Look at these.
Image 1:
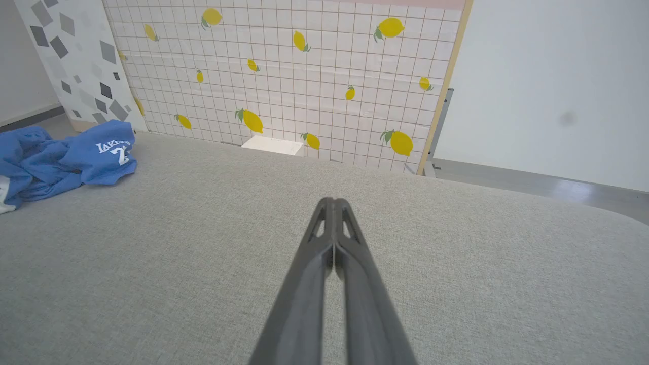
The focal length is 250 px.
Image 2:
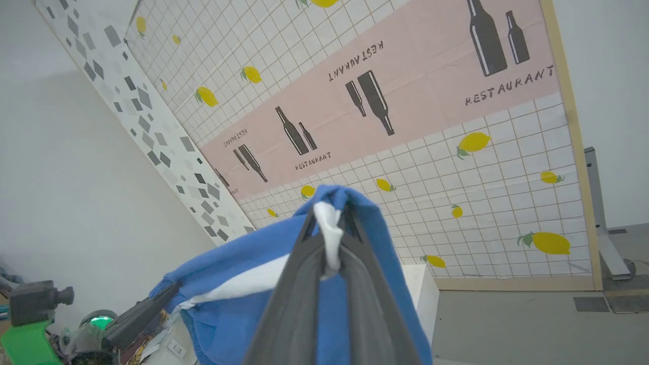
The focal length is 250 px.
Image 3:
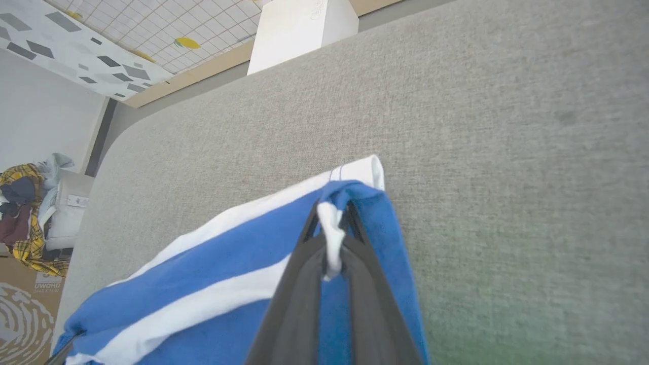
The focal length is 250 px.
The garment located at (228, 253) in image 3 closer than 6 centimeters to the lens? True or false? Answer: False.
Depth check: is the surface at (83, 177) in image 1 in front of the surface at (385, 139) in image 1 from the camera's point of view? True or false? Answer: True.
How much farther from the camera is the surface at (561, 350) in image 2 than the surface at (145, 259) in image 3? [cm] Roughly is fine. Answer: 39 centimeters.
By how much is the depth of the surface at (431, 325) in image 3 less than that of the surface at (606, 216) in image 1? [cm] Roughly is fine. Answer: 27 centimeters.
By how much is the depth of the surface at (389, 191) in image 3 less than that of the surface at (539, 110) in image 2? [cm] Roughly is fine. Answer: 41 centimeters.
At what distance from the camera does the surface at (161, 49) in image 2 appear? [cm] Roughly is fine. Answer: Roughly 97 centimeters.
